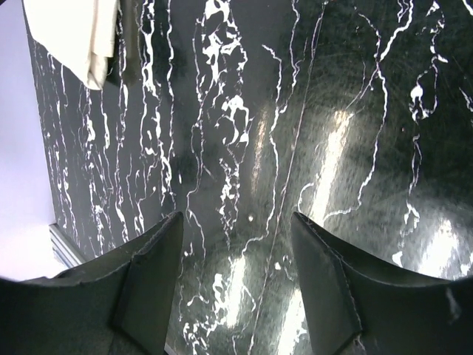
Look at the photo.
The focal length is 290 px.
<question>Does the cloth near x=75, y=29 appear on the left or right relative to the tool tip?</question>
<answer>For the cloth near x=75, y=29, it's left.</answer>
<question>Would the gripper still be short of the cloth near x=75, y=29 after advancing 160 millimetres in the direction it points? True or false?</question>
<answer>true</answer>
